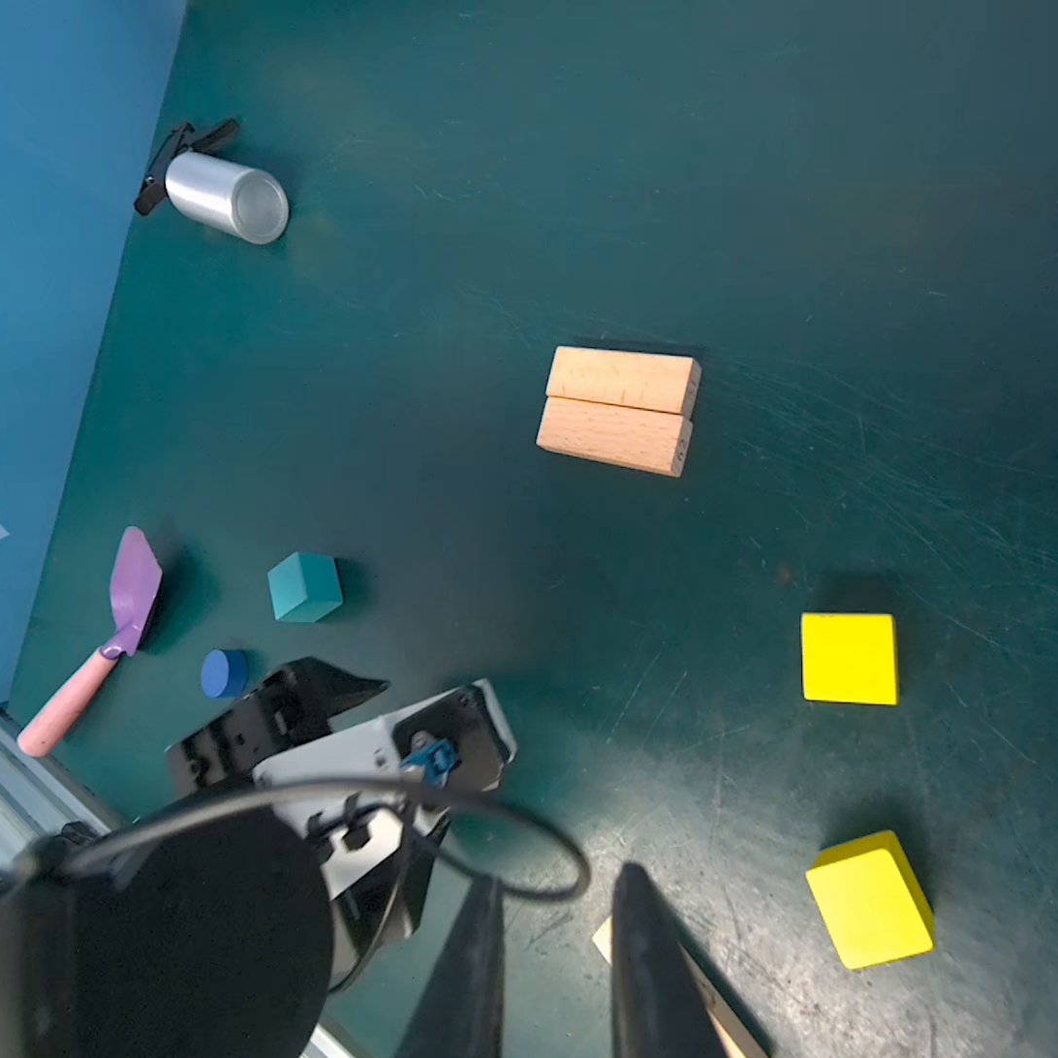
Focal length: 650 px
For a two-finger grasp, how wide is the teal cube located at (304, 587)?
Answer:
4.1 cm
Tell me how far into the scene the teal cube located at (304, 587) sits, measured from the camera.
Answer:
39.0 cm
